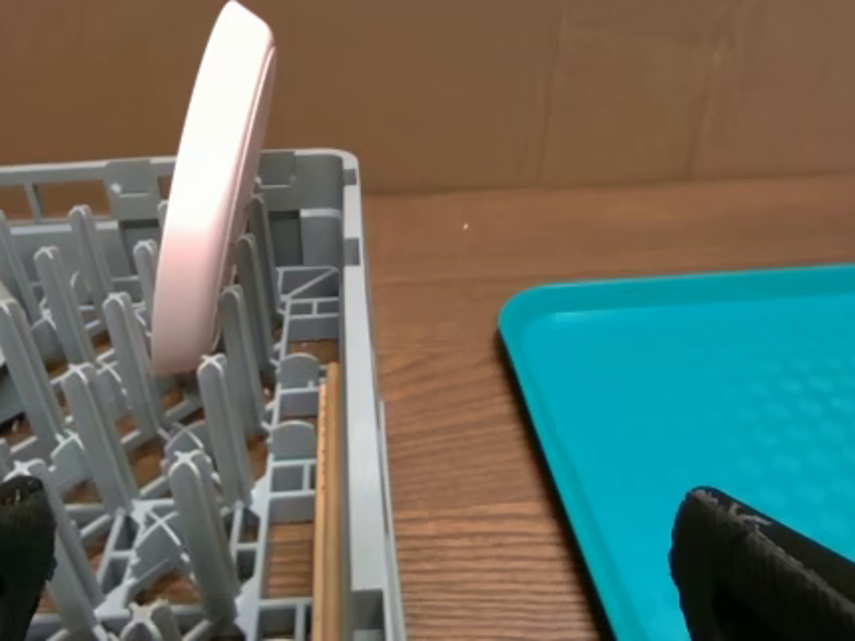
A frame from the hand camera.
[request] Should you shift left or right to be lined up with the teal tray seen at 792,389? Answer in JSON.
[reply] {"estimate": "right"}
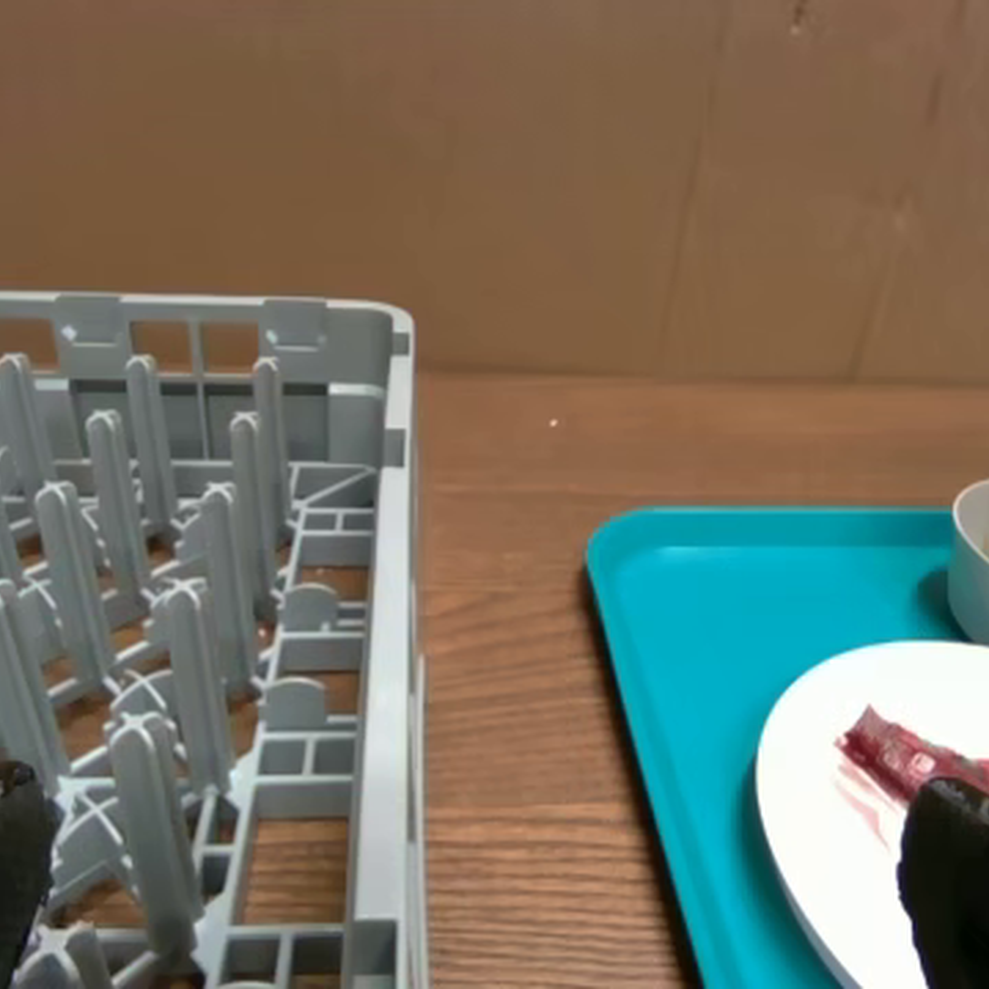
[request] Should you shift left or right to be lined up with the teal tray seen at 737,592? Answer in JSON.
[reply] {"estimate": "right"}
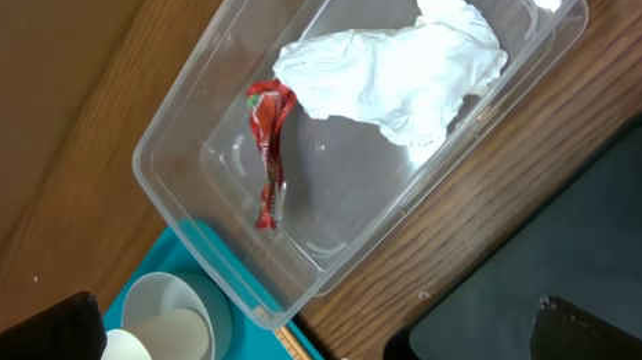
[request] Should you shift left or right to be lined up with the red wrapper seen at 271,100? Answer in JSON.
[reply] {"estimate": "left"}
